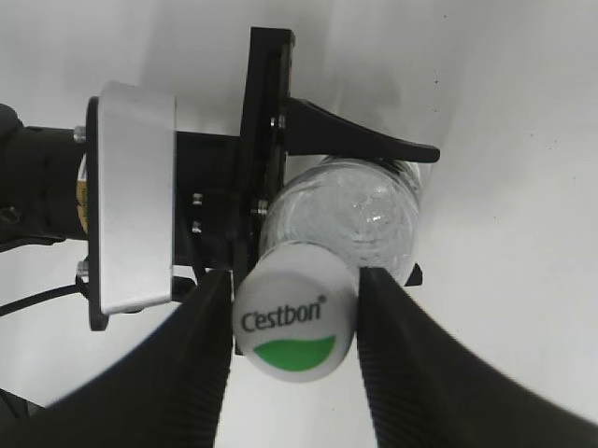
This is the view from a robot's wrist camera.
What distance lies between the bottle at column 343, row 218 and the tips of the gripper? Tell me briefly. Answer: The bottle at column 343, row 218 lies roughly 4.7cm from the fingertips.
